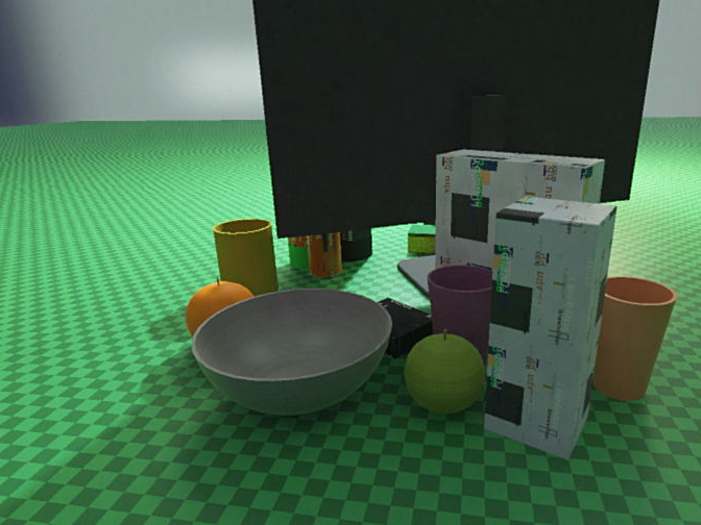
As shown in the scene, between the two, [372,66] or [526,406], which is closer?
[526,406]

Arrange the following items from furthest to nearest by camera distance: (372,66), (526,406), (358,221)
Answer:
(358,221) → (372,66) → (526,406)

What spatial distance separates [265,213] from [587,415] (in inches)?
38.06

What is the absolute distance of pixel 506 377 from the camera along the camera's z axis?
0.397 metres

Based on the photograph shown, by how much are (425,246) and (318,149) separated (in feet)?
1.050

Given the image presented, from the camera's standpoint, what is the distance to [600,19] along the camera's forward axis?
699mm

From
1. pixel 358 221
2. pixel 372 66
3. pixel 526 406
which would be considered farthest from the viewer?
pixel 358 221

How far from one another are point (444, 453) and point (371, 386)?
0.119m

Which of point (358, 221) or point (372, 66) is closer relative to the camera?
point (372, 66)

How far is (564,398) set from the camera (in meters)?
0.369

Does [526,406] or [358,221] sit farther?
[358,221]

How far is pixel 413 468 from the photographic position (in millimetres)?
391

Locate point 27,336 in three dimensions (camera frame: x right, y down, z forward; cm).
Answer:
(-41.0, 9.5, 66.0)

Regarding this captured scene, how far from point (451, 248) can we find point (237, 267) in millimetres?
313

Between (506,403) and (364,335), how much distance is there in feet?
0.592

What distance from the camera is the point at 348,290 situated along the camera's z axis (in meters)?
0.750

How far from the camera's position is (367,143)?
673 millimetres

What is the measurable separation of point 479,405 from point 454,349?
0.243ft

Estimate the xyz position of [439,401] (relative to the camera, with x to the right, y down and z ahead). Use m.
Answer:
(0.079, 0.124, 0.424)

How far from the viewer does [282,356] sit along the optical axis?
1.818 ft

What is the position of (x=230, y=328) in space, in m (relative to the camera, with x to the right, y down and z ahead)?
(-0.129, 0.071, 0.536)

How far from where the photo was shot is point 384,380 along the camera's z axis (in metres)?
0.512

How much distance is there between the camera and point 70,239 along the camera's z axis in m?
1.095
